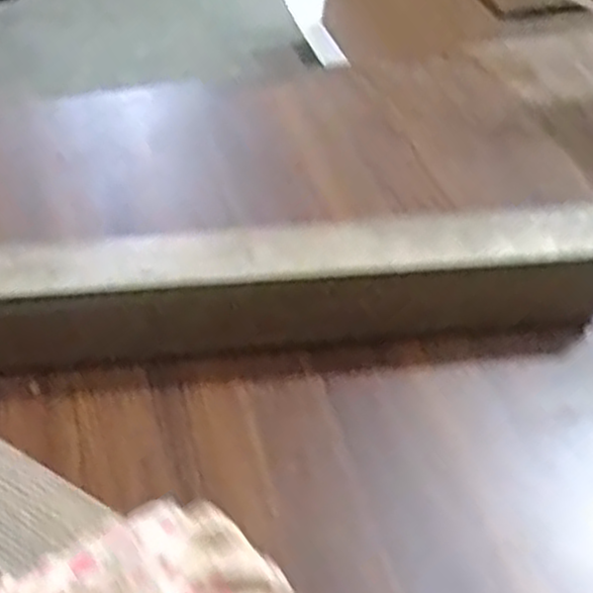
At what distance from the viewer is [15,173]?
850 mm

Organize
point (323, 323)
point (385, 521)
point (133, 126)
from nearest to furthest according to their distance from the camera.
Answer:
point (385, 521) → point (323, 323) → point (133, 126)

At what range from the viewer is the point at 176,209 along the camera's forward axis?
0.884 meters

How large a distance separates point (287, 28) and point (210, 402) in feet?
7.535

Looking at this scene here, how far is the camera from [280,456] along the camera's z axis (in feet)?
1.941

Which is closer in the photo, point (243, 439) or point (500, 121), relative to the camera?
point (243, 439)

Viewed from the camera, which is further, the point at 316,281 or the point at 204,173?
the point at 204,173

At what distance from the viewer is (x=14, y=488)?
392 millimetres

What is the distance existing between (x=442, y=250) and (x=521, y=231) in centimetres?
6.7

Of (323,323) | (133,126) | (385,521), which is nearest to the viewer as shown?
(385,521)

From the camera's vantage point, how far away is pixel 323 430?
60.7 cm

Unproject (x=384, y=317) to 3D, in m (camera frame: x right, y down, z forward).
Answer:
(0.072, 0.018, 0.665)

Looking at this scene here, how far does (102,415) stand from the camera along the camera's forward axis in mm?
600

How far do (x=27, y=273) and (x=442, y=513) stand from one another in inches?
13.89

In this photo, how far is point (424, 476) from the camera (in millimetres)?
599

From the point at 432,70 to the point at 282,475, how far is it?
561mm

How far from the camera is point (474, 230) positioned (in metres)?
0.641

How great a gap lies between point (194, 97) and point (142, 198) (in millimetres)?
123

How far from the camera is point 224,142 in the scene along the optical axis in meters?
0.879

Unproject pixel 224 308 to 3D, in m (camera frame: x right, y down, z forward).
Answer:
(-0.056, 0.009, 0.613)

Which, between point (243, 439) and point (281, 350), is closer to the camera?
point (243, 439)

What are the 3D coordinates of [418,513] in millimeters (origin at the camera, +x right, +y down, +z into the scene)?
(89, 158, 581)

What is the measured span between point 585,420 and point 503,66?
52.1cm
